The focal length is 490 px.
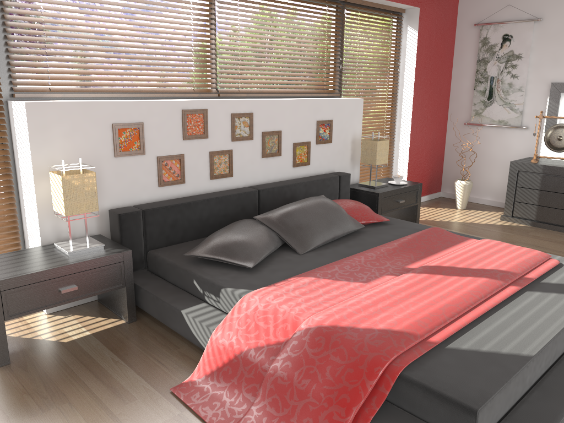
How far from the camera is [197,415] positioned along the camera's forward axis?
198cm

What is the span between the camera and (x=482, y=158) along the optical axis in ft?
18.4

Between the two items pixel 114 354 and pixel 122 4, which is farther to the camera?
pixel 122 4

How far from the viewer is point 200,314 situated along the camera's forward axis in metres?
2.43

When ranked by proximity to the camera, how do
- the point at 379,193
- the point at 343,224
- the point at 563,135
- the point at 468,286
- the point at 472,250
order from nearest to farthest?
the point at 468,286, the point at 472,250, the point at 343,224, the point at 379,193, the point at 563,135

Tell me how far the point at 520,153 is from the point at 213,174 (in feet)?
11.8

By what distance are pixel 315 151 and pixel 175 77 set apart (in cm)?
133

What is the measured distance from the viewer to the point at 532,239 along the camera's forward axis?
14.3 feet

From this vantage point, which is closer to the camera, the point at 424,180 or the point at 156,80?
the point at 156,80

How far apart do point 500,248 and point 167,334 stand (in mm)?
2015

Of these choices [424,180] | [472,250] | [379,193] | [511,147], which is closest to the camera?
[472,250]

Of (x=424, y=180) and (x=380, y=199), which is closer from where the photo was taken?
(x=380, y=199)

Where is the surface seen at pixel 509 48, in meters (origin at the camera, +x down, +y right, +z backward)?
(-1.73, 2.42, -5.19)

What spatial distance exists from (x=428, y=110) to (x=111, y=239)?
12.8ft

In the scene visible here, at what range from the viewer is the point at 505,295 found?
7.73 ft

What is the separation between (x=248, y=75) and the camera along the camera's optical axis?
3.91 m

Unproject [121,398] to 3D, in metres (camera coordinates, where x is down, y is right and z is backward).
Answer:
(0.79, -0.68, -2.08)

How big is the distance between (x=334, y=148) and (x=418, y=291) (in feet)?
7.37

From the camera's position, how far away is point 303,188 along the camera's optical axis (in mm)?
3890

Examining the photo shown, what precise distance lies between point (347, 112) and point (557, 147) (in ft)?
6.92

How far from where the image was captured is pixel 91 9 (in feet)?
9.93

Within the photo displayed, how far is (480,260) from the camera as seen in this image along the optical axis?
2.75 m

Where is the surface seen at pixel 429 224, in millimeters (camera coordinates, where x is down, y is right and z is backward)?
(127, 1456, -4810)
